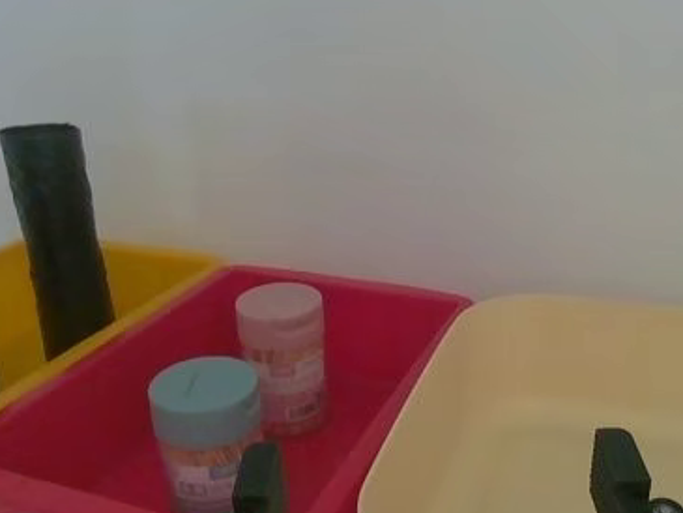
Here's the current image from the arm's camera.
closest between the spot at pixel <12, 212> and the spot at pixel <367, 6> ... The spot at pixel <367, 6>.
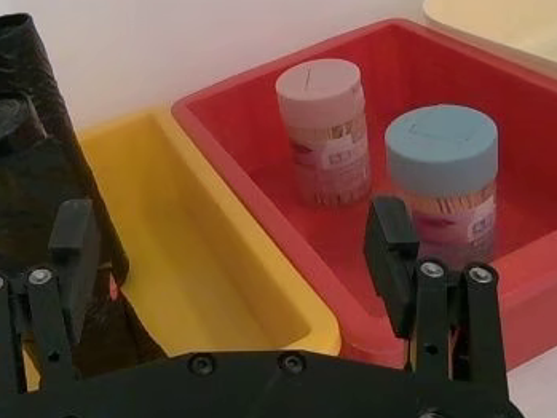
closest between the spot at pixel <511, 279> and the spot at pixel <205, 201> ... The spot at pixel <511, 279>.
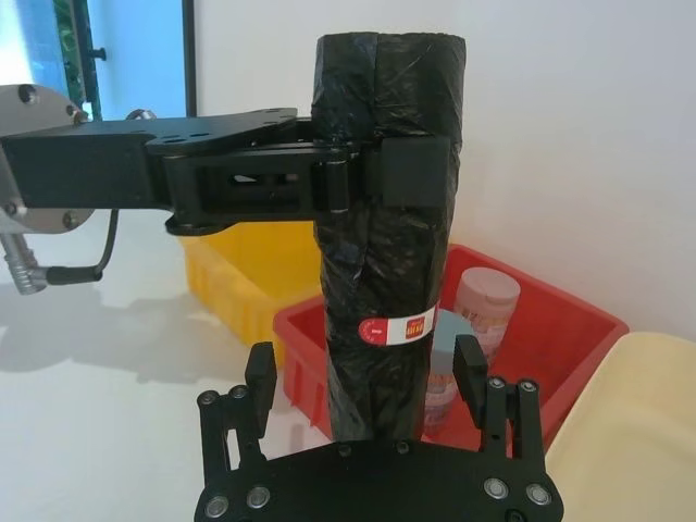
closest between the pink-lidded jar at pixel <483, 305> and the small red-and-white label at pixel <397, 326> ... The small red-and-white label.
